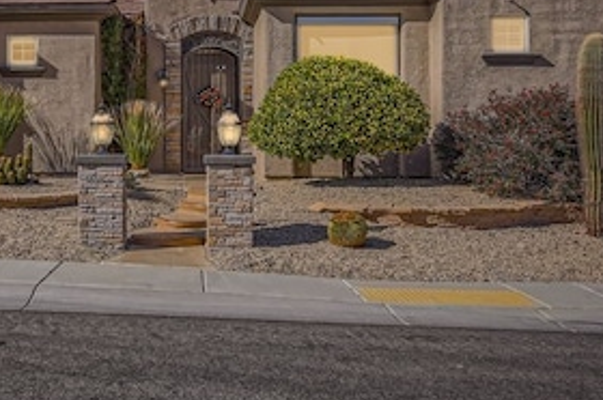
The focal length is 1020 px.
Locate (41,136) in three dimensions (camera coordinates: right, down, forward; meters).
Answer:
(-5.25, -1.27, 20.26)

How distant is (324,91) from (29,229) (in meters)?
5.65

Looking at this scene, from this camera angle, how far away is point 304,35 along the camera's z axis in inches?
752

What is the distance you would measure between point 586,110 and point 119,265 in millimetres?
6655

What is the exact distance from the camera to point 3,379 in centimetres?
695

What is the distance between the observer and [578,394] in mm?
7463

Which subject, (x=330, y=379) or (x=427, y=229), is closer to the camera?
(x=330, y=379)

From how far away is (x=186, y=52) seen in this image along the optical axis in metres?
22.6

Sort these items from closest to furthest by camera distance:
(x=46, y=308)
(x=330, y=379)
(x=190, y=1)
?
(x=330, y=379) < (x=46, y=308) < (x=190, y=1)

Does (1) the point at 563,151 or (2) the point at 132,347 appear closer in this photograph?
(2) the point at 132,347

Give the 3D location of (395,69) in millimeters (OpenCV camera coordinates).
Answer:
(1741, -2457, 19507)

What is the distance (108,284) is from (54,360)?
311cm

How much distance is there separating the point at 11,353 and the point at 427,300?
15.8 ft

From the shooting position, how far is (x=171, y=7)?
2254 cm

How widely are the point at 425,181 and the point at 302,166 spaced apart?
2207mm

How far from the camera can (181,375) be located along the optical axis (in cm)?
734

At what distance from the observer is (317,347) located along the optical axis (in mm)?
8541

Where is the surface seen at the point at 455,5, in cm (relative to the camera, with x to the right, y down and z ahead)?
(274, -351, 1868)

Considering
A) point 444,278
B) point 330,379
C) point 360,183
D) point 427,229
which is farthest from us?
point 360,183

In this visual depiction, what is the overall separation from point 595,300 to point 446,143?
23.9 ft

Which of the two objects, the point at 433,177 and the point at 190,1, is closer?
the point at 433,177

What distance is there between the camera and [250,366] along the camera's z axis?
774 cm

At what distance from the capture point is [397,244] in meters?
13.9
